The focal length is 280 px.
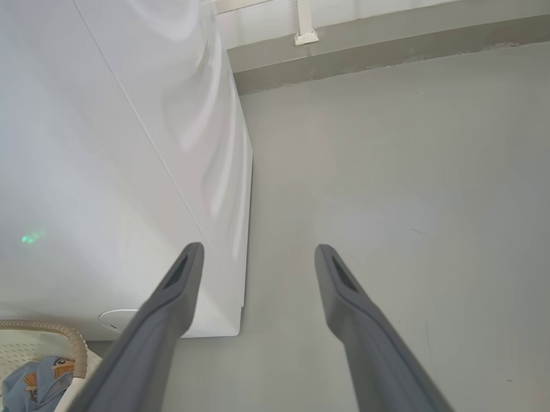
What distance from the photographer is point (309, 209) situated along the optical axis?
480 mm

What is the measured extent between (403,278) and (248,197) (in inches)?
10.64

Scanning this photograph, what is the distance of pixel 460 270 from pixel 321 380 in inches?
8.58

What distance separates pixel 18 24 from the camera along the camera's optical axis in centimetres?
9.5

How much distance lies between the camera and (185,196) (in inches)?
9.19

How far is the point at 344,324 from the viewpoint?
0.079 metres

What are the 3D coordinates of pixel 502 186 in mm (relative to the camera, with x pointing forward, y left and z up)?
(437, -340, 29)

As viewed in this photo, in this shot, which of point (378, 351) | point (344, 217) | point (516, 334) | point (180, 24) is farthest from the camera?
point (344, 217)

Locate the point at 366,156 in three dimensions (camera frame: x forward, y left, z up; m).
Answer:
(0.537, -0.170, 0.092)

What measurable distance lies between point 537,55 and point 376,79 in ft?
1.162

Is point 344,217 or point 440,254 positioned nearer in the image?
point 440,254

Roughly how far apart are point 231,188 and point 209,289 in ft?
0.538

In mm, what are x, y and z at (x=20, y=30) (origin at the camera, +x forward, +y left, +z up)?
(95, 98, 68)

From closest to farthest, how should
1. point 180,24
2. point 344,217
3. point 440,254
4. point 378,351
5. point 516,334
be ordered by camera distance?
point 378,351, point 180,24, point 516,334, point 440,254, point 344,217

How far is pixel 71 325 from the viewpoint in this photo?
1.047 ft

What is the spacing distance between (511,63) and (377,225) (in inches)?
21.92

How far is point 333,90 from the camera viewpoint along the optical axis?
0.708 meters

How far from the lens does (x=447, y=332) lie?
12.56 inches

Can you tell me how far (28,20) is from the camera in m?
0.099

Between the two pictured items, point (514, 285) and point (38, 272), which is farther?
point (514, 285)

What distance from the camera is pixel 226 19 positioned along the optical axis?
2.424 ft

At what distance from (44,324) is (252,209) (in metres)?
0.336
